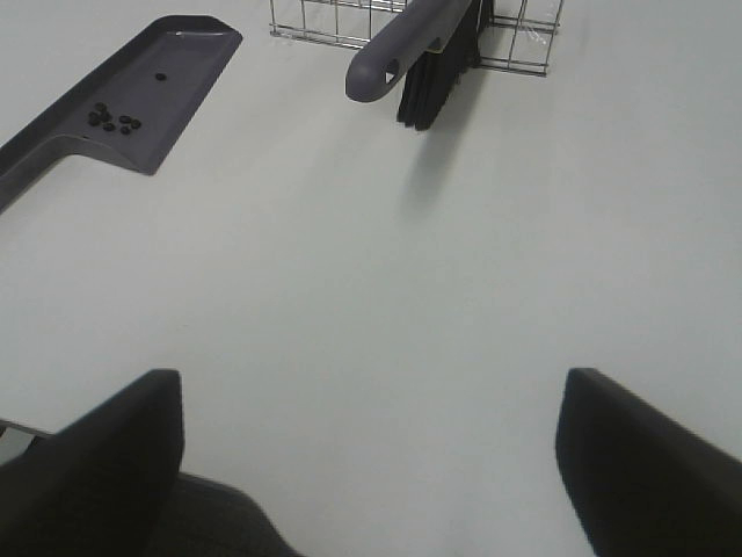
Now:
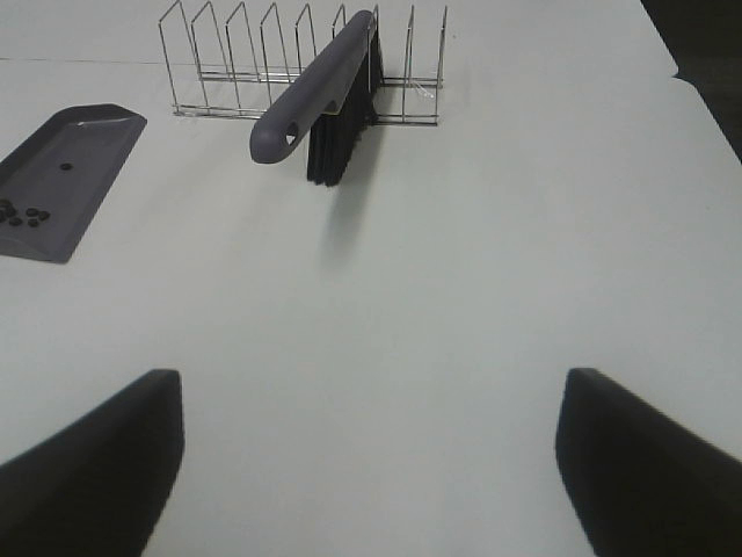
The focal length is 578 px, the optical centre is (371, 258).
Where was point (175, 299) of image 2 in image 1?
[251, 228]
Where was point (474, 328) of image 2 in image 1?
[553, 305]
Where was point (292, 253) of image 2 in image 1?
[372, 197]
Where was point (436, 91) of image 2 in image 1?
[551, 37]
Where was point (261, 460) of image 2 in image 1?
[316, 402]
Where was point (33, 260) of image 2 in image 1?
[121, 168]
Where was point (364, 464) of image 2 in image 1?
[418, 425]
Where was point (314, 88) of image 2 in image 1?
[421, 23]
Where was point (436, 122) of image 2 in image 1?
[545, 72]
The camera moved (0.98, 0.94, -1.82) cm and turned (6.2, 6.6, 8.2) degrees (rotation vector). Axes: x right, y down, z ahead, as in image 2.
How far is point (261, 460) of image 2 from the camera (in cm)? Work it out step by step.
Match in image 1: (316, 402)
Lens distortion: small
Corrected for the turn = (316, 402) rotated by (-6.2, -6.6, -8.2) degrees = (272, 485)
Parallax in y = 485 - 460 = 25 px
Pixels from centre = 485 - 258 = 227 px
Depth = (focal length * move down - pixels from centre * move ahead) / parallax = (578 * 0.94 - 227 * (-1.82)) / 25 = (543.32 - (-413.14)) / 25 = 956.46 / 25 = 38.3 cm
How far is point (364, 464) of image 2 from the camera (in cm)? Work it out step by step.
Match in image 1: (418, 425)
Lens distortion: small
Corrected for the turn = (418, 425) rotated by (-6.2, -6.6, -8.2) degrees = (381, 490)
Parallax in y = 490 - 464 = 26 px
Pixels from centre = 490 - 258 = 232 px
Depth = (focal length * move down - pixels from centre * move ahead) / parallax = (578 * 0.94 - 232 * (-1.82)) / 26 = (543.32 - (-422.24)) / 26 = 965.56 / 26 = 37.1 cm
